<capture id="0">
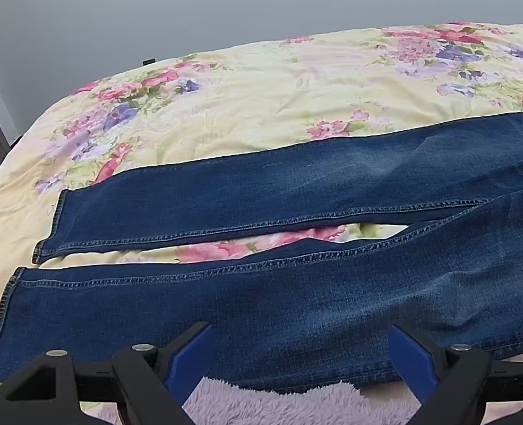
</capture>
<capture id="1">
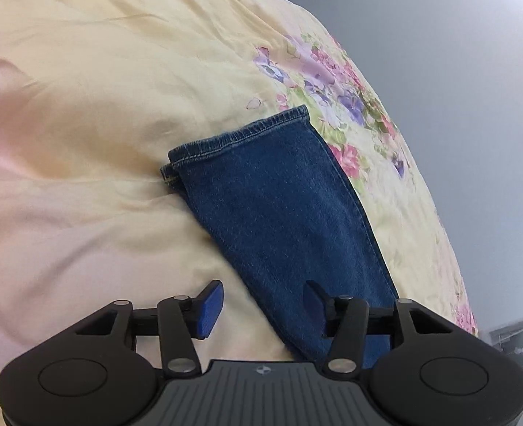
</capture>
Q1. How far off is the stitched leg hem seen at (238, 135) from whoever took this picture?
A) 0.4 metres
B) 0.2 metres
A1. B)

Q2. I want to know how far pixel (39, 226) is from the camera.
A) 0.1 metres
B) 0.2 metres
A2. A)

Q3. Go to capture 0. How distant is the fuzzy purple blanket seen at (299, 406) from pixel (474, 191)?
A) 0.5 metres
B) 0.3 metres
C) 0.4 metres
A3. C)

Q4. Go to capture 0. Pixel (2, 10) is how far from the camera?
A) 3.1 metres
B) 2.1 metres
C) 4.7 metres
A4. B)

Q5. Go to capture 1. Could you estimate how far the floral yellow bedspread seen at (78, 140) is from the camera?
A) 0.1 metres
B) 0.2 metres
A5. A)

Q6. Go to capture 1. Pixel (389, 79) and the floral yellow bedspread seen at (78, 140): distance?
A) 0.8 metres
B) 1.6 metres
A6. B)

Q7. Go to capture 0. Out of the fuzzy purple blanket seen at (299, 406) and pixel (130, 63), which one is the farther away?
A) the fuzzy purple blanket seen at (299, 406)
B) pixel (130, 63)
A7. B)

